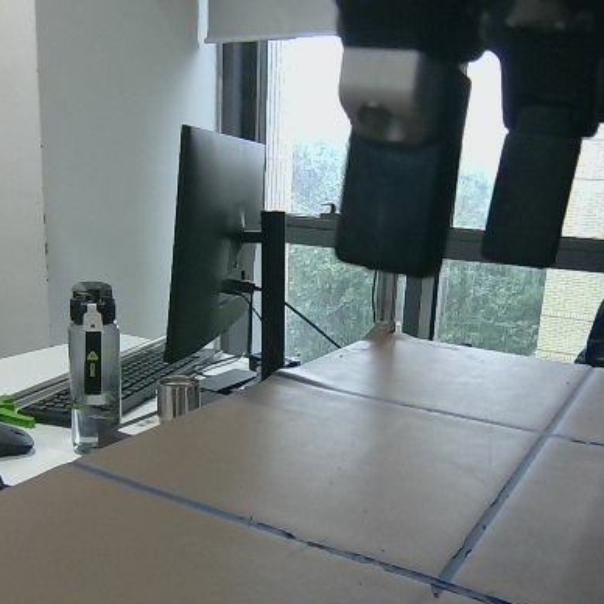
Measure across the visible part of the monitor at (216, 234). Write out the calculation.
True size: about 30.9 cm
Endpoints: (209, 341), (224, 134)
Size in the image = sqrt((224 - 209)^2 + (341 - 134)^2) = 208 px
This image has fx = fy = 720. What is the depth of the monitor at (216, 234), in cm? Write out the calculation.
Depth = focal length * true size / size in the image = 720 * 30.9 / 208 = 107.0 cm
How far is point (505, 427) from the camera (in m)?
0.915
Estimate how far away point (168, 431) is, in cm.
84.1
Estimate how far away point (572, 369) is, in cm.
121.5
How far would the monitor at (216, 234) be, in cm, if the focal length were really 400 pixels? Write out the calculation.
Depth = focal length * true size / size in the image = 400 * 30.9 / 208 = 59.4 cm
